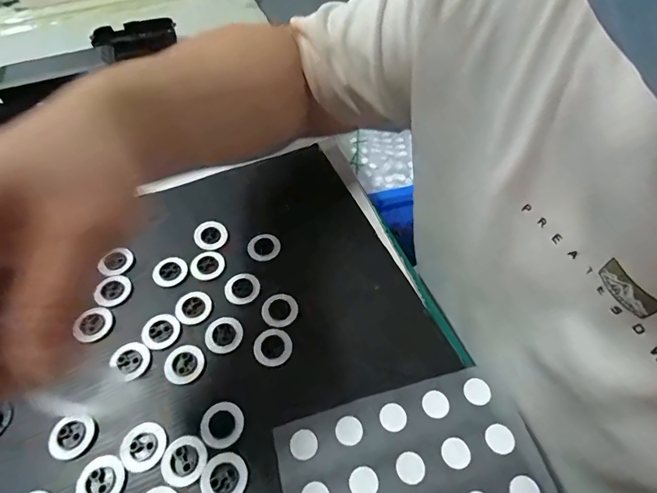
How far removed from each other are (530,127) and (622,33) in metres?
0.062

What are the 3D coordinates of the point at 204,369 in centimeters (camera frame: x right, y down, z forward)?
(-9.0, 8.9, 28.1)

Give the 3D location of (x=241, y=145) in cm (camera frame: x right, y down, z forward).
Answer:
(-6.6, -7.6, 29.4)

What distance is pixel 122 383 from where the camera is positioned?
275 millimetres

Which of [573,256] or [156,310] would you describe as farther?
[156,310]

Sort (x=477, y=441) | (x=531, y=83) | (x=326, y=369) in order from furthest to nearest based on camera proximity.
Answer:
(x=326, y=369)
(x=477, y=441)
(x=531, y=83)

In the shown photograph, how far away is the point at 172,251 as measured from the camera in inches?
13.18

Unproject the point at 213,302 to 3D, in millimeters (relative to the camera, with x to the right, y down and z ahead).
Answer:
(-93, 45, 312)

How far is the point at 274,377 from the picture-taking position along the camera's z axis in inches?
11.03

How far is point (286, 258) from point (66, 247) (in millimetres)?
200

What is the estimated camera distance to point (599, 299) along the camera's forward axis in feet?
0.775

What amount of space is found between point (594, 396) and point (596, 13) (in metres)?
0.225

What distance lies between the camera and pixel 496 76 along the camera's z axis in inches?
9.56

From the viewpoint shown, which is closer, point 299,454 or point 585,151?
point 585,151

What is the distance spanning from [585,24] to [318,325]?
249 millimetres

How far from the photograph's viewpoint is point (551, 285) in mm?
265

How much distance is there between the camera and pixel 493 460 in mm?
245

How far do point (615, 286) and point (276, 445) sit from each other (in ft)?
0.739

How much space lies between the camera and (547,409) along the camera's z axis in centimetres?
29.2

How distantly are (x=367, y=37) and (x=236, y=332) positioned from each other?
243mm

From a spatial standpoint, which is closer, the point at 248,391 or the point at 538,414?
the point at 248,391

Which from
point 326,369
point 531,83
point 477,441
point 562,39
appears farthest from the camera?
point 326,369

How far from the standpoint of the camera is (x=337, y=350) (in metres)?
0.295
